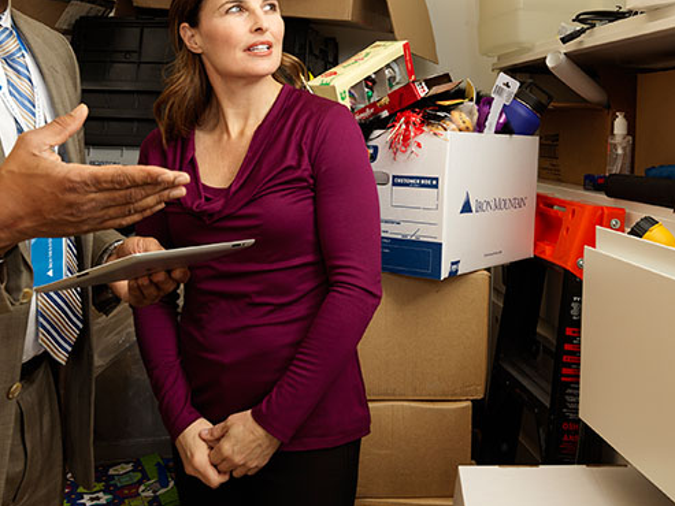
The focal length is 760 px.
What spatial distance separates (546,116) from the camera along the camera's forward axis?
8.06ft

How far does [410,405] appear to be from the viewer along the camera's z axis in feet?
6.17

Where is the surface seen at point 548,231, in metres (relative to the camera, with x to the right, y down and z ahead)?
(0.55, -0.06, 1.97)

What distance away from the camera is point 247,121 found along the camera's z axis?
4.92 ft

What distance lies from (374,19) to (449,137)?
0.86 metres

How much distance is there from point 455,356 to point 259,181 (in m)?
0.75

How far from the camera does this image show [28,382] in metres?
1.29

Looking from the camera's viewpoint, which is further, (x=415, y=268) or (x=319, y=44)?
(x=319, y=44)

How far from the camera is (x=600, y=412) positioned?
3.81 feet

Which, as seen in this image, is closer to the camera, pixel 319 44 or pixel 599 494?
pixel 599 494

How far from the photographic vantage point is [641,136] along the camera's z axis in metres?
2.00

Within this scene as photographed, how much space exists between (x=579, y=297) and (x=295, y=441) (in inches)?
29.7

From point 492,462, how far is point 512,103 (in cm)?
105

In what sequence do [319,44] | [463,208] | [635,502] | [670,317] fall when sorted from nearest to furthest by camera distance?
[670,317]
[635,502]
[463,208]
[319,44]

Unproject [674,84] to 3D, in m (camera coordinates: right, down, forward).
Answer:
(0.84, -0.42, 1.82)

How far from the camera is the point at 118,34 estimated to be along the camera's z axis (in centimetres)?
215

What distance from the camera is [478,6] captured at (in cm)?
217

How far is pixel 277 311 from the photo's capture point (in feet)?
4.68

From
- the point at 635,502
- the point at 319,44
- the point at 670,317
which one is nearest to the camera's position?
the point at 670,317

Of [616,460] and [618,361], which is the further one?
[616,460]

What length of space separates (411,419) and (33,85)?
3.75ft

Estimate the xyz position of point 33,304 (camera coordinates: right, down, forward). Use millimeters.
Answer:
(-480, 76, 1238)

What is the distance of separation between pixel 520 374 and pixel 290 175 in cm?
105
